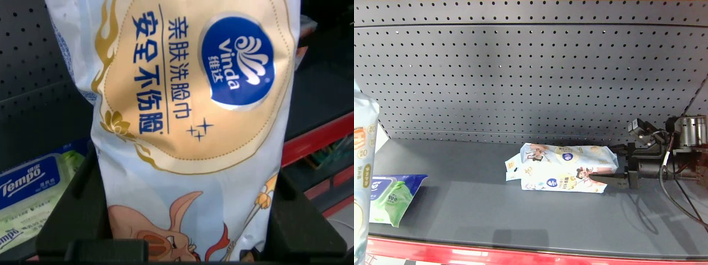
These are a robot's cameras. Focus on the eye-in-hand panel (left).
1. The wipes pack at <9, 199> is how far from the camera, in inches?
11.0 inches
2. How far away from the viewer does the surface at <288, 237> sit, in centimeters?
8.3 centimeters
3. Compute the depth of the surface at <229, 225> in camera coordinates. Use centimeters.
8.4 centimeters
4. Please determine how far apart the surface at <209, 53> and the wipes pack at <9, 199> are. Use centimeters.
31.7 centimeters
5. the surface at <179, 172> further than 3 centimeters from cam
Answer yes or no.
Yes
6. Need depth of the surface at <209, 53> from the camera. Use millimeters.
72 millimeters
